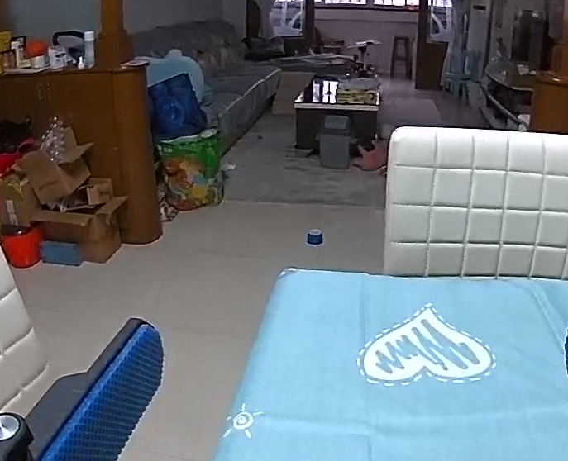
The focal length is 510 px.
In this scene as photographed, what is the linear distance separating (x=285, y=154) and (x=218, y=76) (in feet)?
4.63

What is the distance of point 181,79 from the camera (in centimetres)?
279.3

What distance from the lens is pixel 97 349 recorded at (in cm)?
176.1

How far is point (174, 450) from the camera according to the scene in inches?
53.57

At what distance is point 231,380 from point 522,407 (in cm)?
125.3

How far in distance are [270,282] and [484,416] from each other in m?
1.69

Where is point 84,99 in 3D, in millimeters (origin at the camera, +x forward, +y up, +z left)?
(2200, 581, 950)

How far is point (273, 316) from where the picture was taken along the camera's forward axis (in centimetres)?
68.8

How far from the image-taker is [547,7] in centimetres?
364.0

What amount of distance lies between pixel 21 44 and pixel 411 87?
3.72 m

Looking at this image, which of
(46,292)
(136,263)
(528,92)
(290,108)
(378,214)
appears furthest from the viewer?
(290,108)

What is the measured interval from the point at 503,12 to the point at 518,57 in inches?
23.34

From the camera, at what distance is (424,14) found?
4492 mm

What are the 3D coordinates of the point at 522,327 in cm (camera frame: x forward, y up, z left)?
(62.1, -13.8, -31.3)

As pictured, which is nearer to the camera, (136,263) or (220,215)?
(136,263)

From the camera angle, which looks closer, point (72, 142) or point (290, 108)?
point (72, 142)

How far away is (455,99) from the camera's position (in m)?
4.82

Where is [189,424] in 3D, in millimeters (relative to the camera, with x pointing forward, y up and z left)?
(1456, -590, 300)

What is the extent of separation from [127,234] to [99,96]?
0.69 meters

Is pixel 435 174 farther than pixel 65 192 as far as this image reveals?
No

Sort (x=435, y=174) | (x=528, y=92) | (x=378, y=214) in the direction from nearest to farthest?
(x=435, y=174), (x=378, y=214), (x=528, y=92)

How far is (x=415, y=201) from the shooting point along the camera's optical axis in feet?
2.67

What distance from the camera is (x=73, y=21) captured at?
242.7 cm
